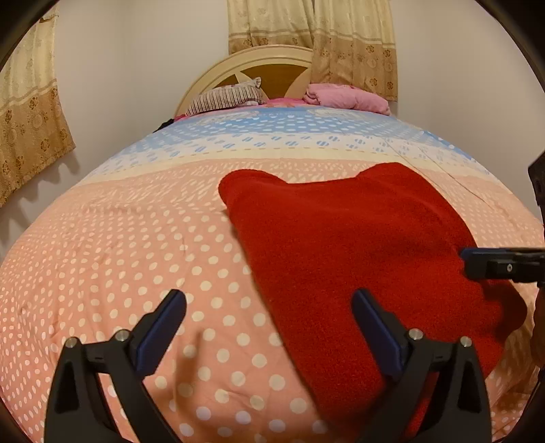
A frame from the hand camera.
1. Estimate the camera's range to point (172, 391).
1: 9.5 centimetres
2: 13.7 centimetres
1
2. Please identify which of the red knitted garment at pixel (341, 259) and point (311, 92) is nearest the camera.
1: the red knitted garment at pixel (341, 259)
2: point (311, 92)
1
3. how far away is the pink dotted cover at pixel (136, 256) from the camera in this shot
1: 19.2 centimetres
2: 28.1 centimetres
1
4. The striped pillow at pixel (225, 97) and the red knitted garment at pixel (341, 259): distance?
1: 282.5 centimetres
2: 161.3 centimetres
2
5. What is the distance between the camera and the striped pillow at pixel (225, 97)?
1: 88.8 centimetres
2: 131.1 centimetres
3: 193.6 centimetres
2
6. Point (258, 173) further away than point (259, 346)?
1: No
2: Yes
2
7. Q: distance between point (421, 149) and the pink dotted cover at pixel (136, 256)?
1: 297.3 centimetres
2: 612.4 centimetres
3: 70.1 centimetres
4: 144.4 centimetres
3
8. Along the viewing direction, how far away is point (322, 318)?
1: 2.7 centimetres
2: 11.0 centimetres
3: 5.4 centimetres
2
